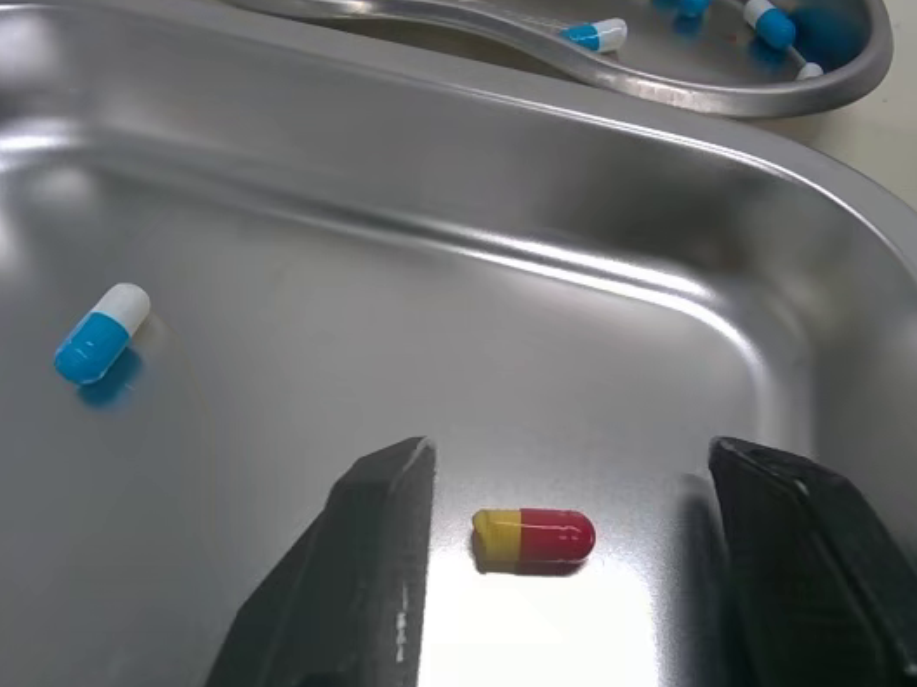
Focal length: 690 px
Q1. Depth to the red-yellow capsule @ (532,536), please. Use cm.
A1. 9.7cm

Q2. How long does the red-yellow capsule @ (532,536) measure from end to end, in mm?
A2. 17mm

